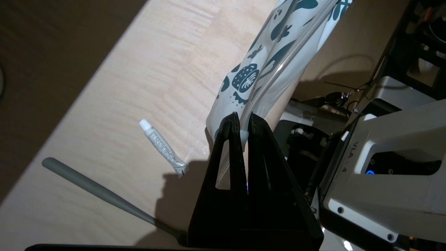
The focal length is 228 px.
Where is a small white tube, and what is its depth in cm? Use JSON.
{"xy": [162, 147], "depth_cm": 23.6}
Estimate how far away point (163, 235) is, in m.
0.234
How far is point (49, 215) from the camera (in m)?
0.226
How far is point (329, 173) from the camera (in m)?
0.436
